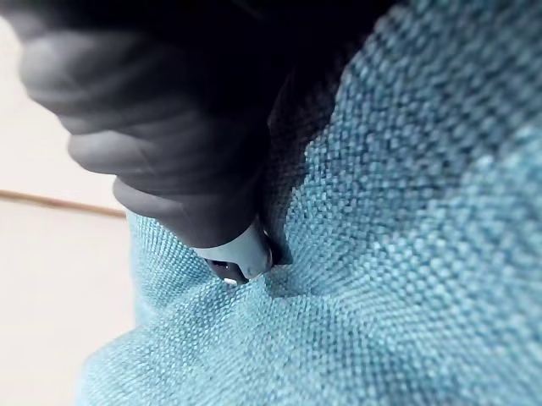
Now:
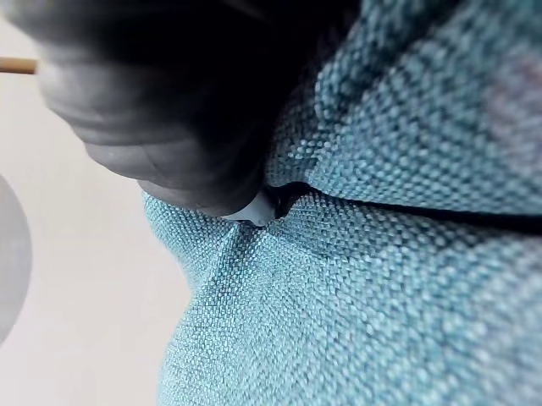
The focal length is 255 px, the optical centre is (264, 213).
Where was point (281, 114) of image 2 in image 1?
moved
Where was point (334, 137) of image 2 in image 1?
moved
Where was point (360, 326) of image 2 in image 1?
out of view
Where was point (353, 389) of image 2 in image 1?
out of view
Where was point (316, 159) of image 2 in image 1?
moved
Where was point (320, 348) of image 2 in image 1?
out of view
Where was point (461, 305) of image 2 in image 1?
out of view
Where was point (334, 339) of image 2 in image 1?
out of view
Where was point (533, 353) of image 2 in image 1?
out of view
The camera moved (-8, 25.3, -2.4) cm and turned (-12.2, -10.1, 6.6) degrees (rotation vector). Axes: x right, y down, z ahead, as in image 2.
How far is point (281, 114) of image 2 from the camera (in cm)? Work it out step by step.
Same point in image 1: it moved, so can't triangulate
Estimated depth ≈ 7.1 cm
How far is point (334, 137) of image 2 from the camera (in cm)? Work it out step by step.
Same point in image 1: it moved, so can't triangulate
Estimated depth ≈ 6.3 cm
